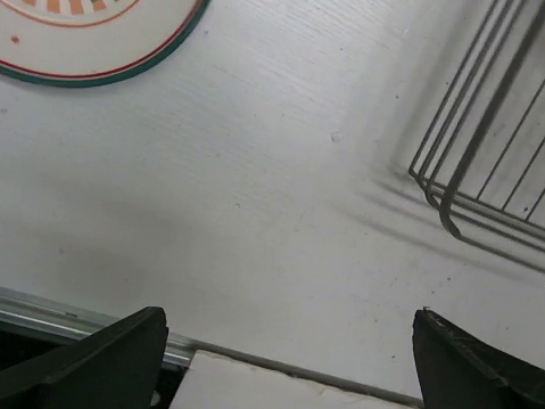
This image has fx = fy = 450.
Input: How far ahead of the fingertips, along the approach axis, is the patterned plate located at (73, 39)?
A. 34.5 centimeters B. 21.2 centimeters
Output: B. 21.2 centimeters
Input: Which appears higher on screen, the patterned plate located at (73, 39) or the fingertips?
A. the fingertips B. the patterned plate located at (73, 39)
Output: B. the patterned plate located at (73, 39)
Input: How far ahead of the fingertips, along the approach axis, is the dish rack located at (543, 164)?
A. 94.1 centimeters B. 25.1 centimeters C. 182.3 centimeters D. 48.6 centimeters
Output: B. 25.1 centimeters
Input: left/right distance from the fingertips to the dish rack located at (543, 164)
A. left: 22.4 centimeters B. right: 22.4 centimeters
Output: B. right: 22.4 centimeters
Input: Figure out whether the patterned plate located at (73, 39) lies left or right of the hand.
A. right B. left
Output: B. left
